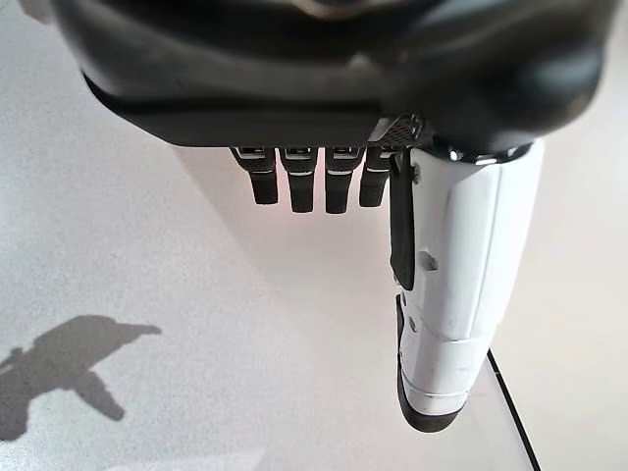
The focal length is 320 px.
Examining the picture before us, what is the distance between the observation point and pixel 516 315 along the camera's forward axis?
4.617 ft

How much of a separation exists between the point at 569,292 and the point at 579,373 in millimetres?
303

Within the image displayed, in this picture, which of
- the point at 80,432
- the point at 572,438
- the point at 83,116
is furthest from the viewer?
the point at 572,438

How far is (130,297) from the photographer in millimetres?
627

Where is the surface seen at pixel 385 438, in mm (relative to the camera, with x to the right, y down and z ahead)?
(170, 574, 890)

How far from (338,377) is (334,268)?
1.178 ft

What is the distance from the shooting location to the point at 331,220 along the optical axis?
1.245 metres

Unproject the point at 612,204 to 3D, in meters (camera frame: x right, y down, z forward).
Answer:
(1.144, -0.107, 1.265)

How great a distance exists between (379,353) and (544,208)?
0.993 metres

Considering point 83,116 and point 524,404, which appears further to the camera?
point 524,404

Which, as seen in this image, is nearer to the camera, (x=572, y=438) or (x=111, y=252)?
(x=111, y=252)

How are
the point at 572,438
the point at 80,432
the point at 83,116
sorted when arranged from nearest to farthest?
1. the point at 80,432
2. the point at 83,116
3. the point at 572,438

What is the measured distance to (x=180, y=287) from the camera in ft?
2.325

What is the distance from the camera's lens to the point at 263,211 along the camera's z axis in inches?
39.91

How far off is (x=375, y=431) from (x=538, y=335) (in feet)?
2.915

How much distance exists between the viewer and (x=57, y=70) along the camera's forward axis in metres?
0.756

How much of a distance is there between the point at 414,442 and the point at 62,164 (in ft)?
3.804

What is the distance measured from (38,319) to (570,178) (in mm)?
1780

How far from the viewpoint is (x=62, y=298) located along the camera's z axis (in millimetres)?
551

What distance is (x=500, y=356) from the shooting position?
1.426 metres

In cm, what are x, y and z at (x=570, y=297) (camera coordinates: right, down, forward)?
(99.2, 26.7, 128.9)

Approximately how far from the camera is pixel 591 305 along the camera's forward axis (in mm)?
1243
